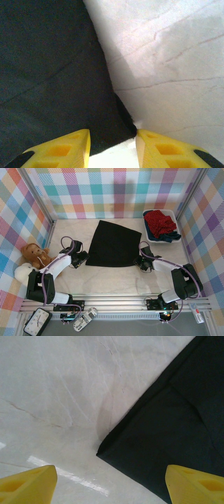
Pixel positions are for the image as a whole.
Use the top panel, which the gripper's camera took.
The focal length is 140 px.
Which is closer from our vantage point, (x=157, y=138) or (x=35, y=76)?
(x=157, y=138)

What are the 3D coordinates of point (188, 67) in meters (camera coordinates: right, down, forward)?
(0.043, -0.009, 0.076)

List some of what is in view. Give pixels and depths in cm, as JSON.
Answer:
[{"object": "black skirt", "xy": [45, 70], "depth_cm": 11.7}]

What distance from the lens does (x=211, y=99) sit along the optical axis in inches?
2.95

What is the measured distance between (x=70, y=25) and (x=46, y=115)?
0.281ft

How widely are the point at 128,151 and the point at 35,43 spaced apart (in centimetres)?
11.8

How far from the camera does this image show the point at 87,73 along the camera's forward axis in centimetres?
10.3

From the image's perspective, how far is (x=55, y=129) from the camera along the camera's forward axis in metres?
0.131

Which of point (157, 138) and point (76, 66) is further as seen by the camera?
point (76, 66)

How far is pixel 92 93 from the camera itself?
10.7cm

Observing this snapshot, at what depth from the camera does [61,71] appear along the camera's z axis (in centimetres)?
11.1

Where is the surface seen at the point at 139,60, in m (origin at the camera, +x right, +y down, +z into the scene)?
(0.018, -0.015, 0.087)

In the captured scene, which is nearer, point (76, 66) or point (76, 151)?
point (76, 151)

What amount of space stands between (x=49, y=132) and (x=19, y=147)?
5.3 cm

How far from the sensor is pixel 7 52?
5.08 inches

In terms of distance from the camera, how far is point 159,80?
0.085m

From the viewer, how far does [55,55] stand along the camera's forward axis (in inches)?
4.30

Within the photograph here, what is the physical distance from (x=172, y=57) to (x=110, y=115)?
0.059 metres
